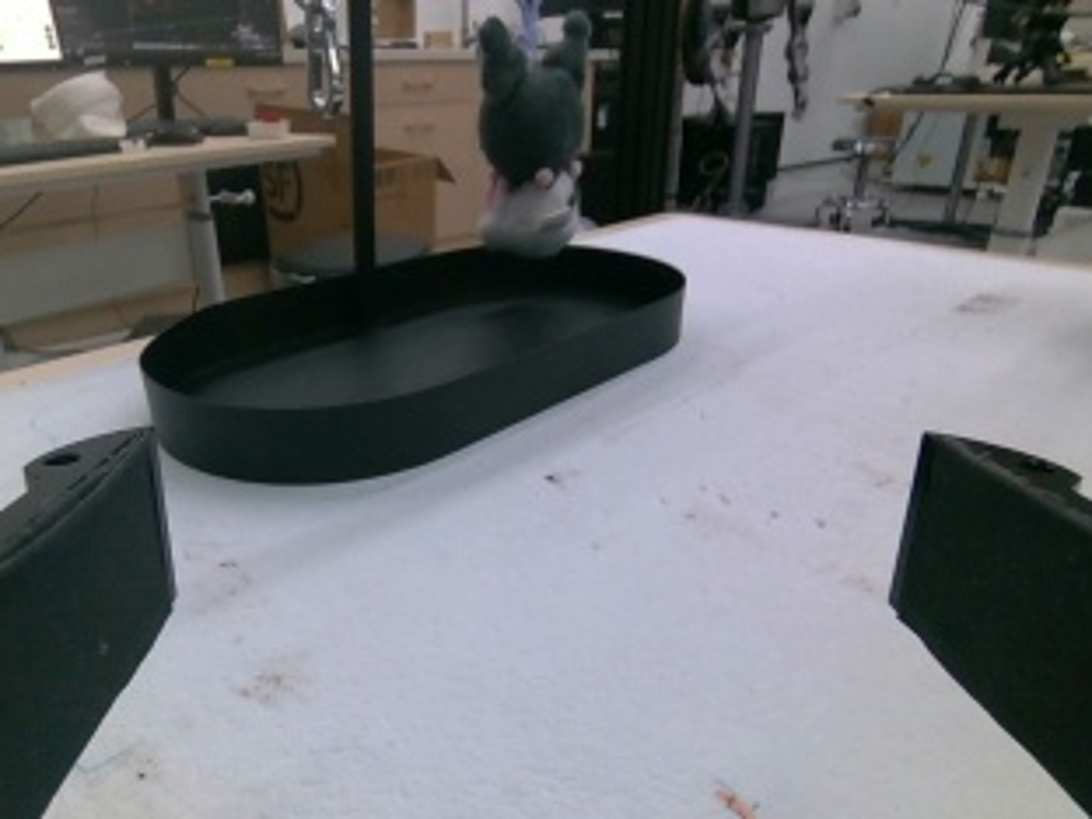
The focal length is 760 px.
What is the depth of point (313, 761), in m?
0.17
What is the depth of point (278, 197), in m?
2.45
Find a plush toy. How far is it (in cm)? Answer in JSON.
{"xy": [533, 92], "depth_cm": 39.9}
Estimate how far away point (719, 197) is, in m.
3.70
